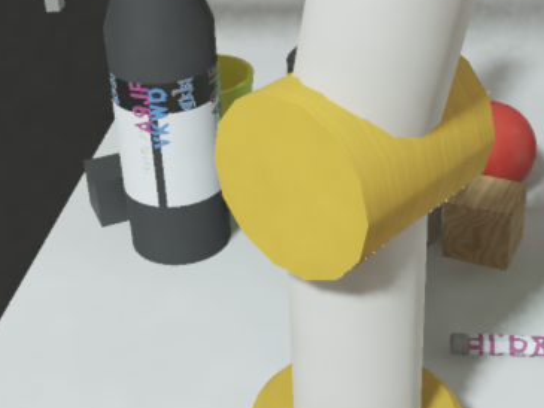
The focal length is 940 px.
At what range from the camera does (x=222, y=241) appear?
0.555 meters

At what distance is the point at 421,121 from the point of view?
295 millimetres

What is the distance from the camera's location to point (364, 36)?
272 millimetres

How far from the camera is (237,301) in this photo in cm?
51.5

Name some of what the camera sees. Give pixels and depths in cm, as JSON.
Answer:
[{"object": "bottle", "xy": [163, 69], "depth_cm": 48.2}, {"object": "pencil", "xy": [537, 346], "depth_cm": 46.2}]

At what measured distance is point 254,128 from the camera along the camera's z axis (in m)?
0.304

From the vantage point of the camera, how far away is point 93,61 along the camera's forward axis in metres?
2.872

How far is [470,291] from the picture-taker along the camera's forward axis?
51.5 cm
